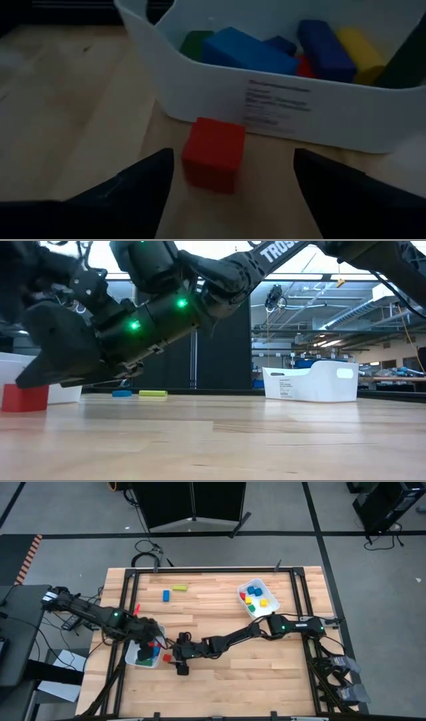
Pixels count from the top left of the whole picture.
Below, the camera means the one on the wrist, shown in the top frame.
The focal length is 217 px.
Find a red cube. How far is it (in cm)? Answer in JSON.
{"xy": [213, 152], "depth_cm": 11.3}
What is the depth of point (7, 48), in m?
0.234
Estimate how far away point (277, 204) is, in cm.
12.2
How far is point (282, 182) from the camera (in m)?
0.132
